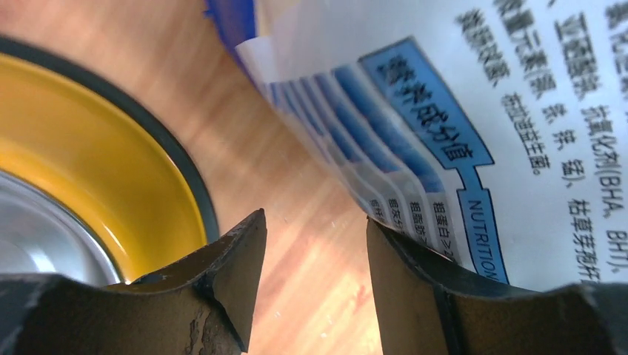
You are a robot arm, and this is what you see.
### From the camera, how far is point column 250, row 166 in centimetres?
17.7

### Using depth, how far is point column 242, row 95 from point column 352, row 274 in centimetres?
13.5

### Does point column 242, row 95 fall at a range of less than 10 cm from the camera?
no

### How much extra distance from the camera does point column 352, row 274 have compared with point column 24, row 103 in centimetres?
8.4

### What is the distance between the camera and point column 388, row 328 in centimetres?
10.7

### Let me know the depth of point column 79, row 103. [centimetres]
14.0

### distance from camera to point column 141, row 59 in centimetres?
14.8

